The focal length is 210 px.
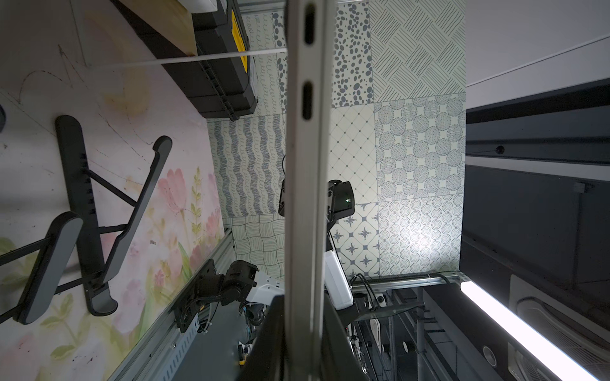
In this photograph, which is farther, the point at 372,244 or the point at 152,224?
the point at 372,244

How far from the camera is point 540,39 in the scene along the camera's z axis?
1.408 m

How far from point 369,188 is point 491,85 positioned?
185.8 cm

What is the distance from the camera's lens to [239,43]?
20.86 inches

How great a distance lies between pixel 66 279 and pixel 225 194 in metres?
0.570

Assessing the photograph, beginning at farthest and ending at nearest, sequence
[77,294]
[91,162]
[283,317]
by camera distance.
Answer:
1. [91,162]
2. [77,294]
3. [283,317]

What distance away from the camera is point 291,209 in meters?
0.056

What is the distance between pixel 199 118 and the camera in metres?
0.666

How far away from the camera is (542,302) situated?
1.634 m

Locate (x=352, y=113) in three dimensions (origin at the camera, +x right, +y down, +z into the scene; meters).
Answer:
(0.189, -0.249, 0.784)

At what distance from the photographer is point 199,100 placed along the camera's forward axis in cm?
60.9

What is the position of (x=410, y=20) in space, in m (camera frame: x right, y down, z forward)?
(0.378, -0.535, 0.736)

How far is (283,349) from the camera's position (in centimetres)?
7.1

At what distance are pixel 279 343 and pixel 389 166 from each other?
0.824 m

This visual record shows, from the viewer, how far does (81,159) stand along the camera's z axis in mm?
291

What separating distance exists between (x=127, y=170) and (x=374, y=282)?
34.70 inches

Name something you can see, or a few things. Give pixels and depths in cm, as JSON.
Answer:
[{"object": "laptop", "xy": [343, 199], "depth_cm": 47.7}]

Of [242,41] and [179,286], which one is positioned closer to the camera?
[179,286]
